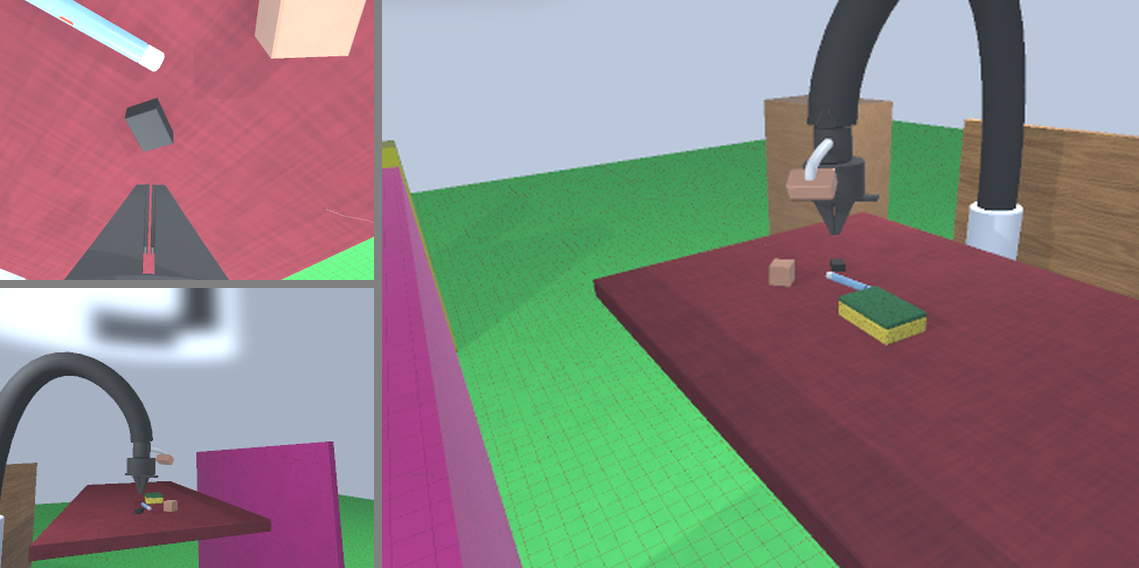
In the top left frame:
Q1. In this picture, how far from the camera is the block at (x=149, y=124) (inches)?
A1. 6.3 in

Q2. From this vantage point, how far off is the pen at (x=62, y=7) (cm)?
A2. 11.9 cm

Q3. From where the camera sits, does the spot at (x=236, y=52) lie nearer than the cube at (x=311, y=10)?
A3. No

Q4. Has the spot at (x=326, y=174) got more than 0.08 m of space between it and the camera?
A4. Yes

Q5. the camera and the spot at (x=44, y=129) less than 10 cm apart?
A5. No

